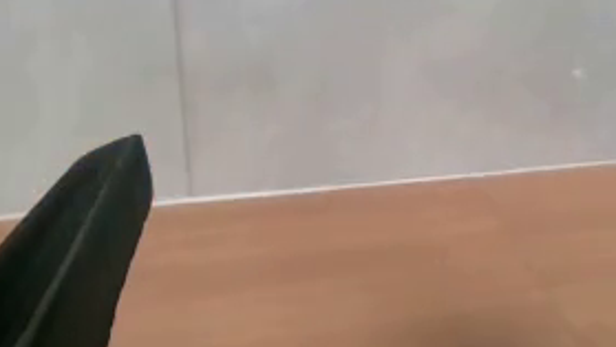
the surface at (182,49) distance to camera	66.2 cm
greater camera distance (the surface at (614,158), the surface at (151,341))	The surface at (614,158)
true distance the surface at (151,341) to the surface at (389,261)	23.3 cm
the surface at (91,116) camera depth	68.3 cm
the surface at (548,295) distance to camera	65.9 cm
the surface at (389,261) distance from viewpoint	68.6 cm
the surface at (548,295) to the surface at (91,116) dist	45.9 cm
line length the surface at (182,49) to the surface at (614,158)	54.2 cm
